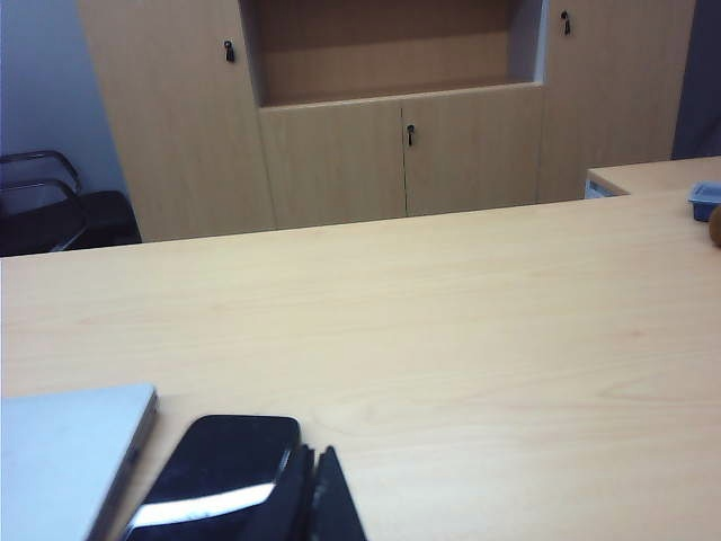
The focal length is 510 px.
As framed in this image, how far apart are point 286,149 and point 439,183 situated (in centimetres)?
58.4

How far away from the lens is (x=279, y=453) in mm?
329

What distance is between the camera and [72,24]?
6.726ft

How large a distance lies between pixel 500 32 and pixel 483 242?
1.828 m

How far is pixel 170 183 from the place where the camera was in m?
1.871

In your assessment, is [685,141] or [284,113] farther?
[685,141]

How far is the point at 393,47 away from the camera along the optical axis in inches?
84.20

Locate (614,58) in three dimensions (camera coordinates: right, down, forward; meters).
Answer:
(0.865, -0.736, 1.799)

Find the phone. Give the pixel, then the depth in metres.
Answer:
[219,473], 0.318 metres

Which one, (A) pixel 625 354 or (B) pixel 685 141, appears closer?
(A) pixel 625 354

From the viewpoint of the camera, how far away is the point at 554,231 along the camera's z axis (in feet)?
2.158

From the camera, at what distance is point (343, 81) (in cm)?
217.8

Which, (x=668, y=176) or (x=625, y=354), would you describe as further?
(x=668, y=176)

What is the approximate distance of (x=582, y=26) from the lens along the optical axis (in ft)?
5.734

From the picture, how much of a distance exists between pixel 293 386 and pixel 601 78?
6.026ft

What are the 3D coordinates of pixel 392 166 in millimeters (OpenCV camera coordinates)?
(95, -381, 1902)

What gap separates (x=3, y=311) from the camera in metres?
0.574

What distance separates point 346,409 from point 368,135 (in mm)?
1580
